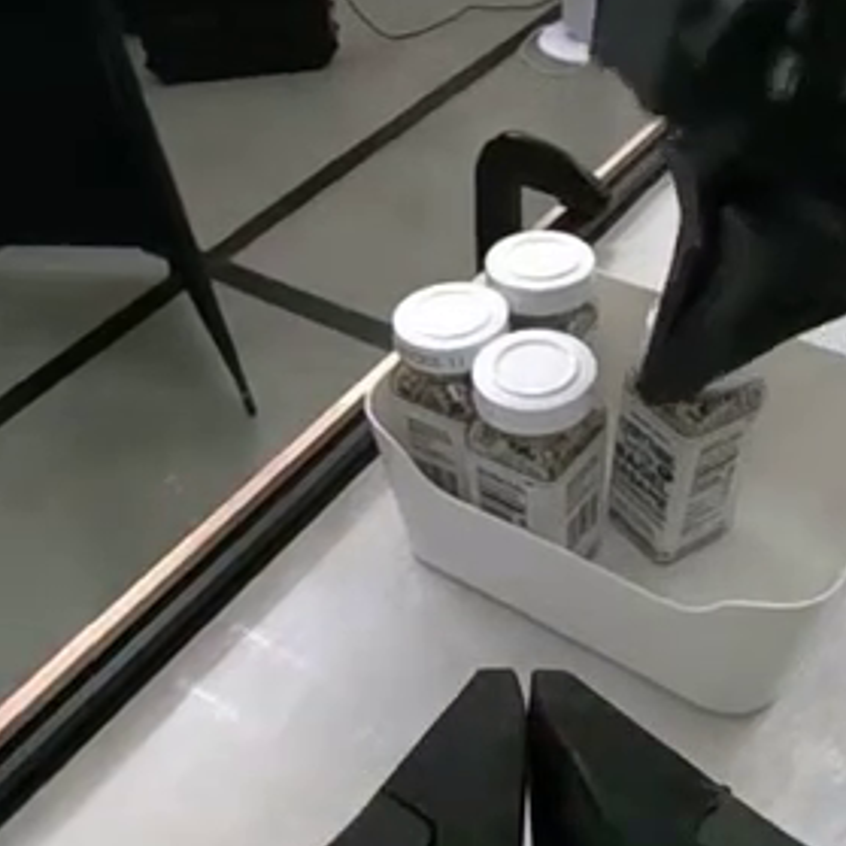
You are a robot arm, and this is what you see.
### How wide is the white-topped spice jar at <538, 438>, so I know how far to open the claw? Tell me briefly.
Approximately 5.0 centimetres.

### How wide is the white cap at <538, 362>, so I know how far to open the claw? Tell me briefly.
Approximately 4.1 centimetres.

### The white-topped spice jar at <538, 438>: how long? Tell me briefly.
Roughly 7.5 centimetres at its longest.

